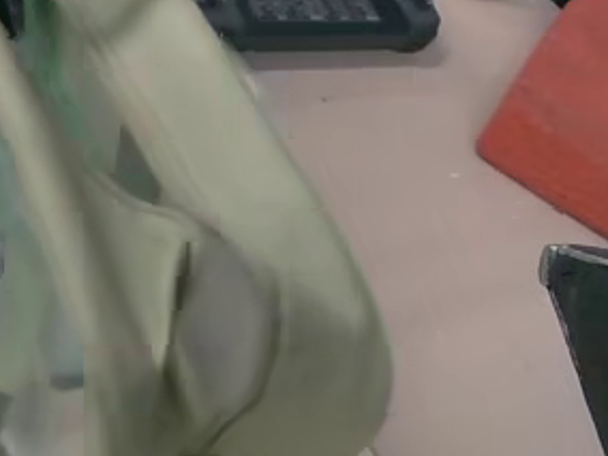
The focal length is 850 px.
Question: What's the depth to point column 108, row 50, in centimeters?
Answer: 23.9 centimeters

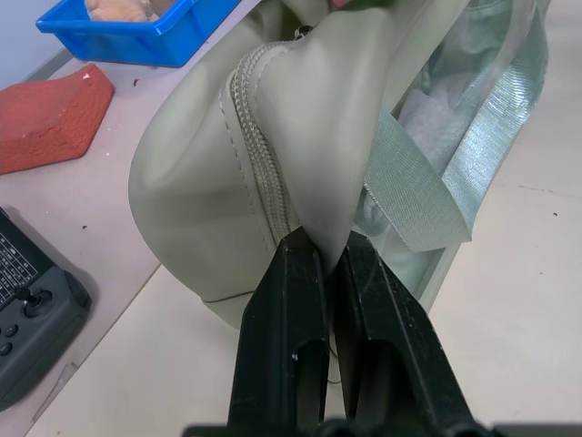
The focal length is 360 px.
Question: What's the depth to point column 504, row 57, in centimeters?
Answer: 18.1 centimeters

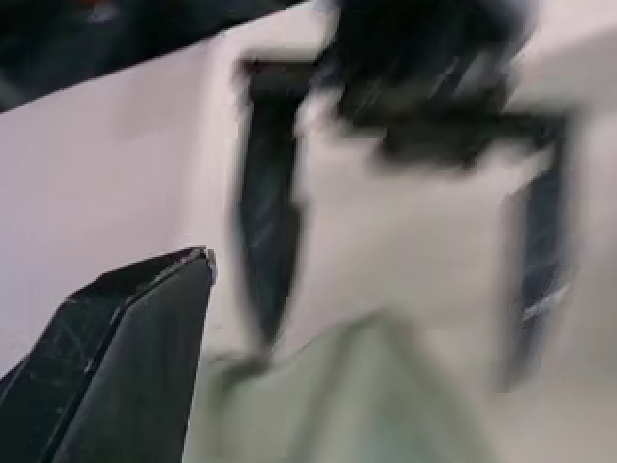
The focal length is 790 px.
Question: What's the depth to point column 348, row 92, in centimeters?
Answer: 22.4 centimeters

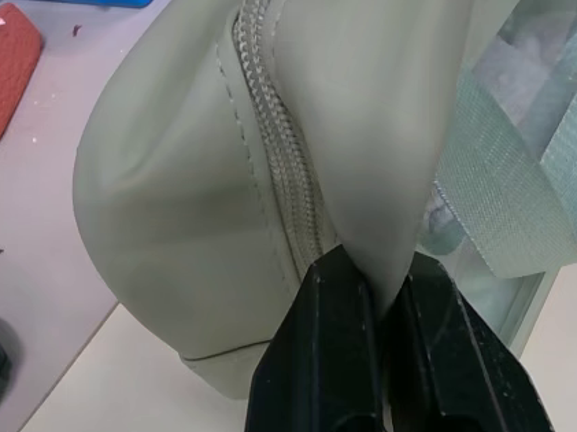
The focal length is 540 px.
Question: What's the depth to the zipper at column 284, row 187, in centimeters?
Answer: 9.5 centimeters

